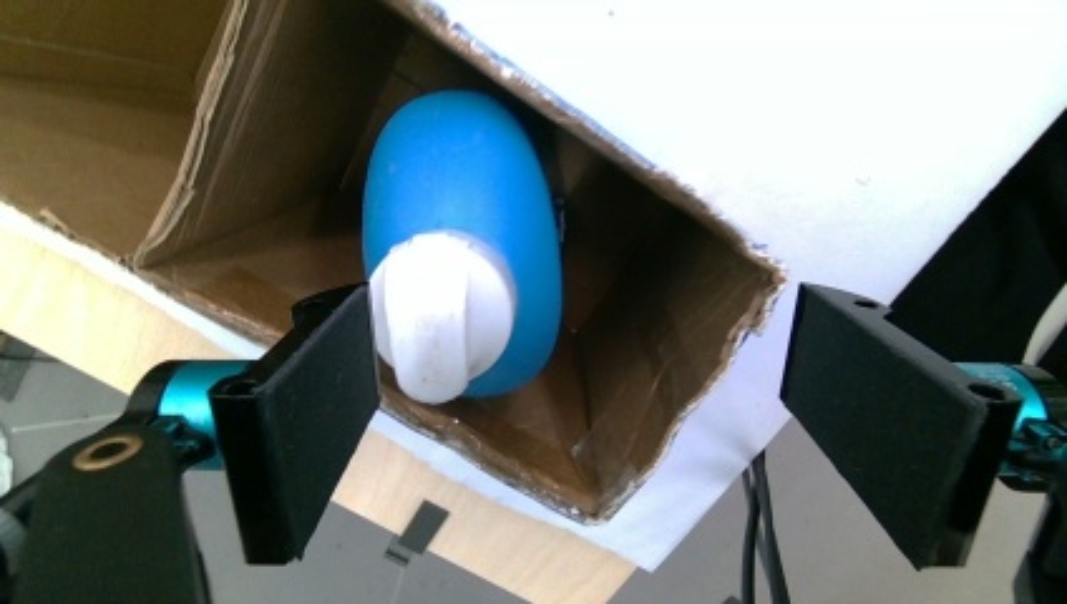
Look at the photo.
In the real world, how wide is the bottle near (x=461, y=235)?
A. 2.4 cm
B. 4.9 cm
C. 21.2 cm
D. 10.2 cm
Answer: B.
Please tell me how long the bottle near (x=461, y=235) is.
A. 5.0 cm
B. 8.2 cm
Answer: B.
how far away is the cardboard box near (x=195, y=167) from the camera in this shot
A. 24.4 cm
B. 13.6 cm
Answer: B.
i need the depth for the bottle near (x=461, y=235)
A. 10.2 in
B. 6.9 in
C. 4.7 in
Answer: C.
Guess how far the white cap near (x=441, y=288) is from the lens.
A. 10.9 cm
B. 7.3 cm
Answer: A.
